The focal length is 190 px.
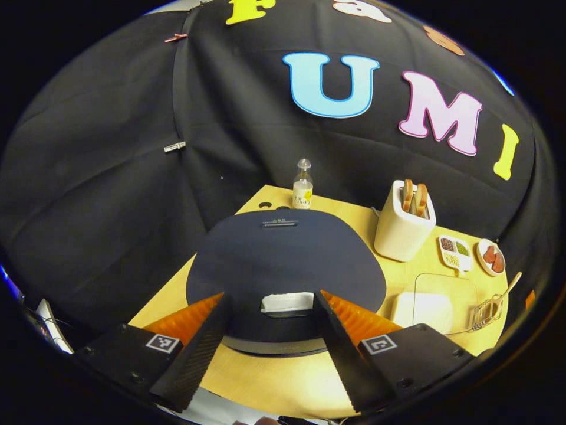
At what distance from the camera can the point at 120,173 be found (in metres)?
0.503

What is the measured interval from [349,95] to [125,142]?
82.4cm

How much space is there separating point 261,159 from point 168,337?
28.90 inches

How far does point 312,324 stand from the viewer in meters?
0.126

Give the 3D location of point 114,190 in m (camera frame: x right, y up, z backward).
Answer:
(-0.631, 0.098, -0.495)

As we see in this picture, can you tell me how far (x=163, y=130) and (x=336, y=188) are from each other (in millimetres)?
779

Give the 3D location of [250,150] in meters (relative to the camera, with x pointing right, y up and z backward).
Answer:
(-0.131, 0.289, -0.724)

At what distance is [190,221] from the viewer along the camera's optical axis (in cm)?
91.4

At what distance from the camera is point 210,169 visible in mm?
822

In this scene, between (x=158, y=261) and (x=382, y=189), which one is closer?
(x=382, y=189)

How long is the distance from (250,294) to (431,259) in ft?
1.920

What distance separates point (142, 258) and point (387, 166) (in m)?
1.106

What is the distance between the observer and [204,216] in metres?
0.944

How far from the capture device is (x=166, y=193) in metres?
0.742

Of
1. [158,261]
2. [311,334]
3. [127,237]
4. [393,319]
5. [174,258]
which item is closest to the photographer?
[311,334]

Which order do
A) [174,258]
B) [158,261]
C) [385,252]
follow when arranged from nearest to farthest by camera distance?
[385,252], [158,261], [174,258]

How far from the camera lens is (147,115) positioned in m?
0.518

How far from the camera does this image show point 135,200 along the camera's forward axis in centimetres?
60.0

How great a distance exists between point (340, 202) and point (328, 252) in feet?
1.768

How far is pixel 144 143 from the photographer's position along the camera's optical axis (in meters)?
0.560

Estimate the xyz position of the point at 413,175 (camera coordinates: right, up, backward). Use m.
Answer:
(0.479, 0.154, -0.558)

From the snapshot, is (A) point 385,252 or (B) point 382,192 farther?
(B) point 382,192
